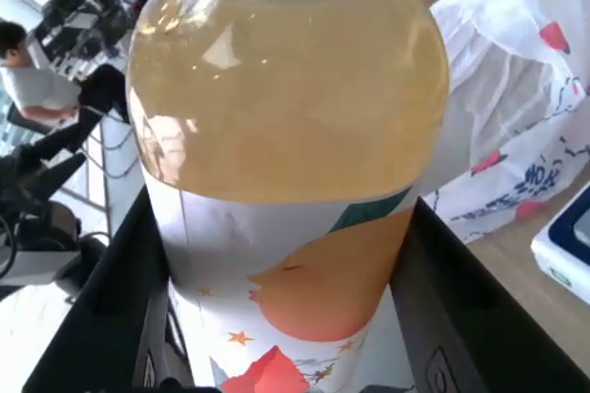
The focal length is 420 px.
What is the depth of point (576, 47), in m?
0.344
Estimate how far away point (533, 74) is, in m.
0.434
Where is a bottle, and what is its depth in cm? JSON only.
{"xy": [290, 66], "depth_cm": 6.9}
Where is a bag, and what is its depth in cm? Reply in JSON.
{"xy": [544, 34], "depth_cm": 35.2}
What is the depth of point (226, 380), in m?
0.123
